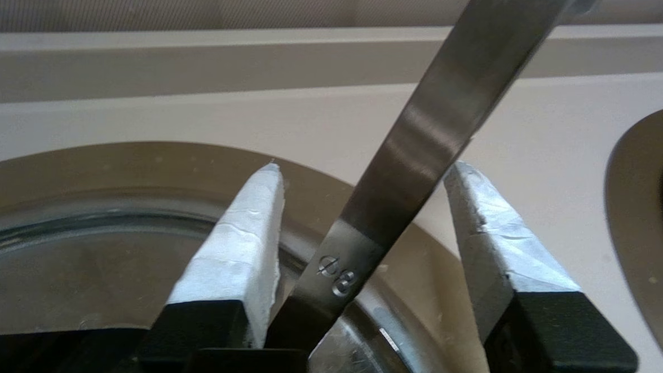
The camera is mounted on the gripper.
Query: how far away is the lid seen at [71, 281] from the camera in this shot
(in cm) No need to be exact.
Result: 13 centimetres.
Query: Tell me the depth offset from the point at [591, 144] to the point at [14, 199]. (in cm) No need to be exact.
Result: -6 centimetres.
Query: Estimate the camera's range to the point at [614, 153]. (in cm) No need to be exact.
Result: 20 centimetres.
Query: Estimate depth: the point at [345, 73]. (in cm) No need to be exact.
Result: 22 centimetres.
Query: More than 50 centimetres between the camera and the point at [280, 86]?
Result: No.
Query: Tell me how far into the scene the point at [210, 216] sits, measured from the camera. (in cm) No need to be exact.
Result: 15 centimetres.
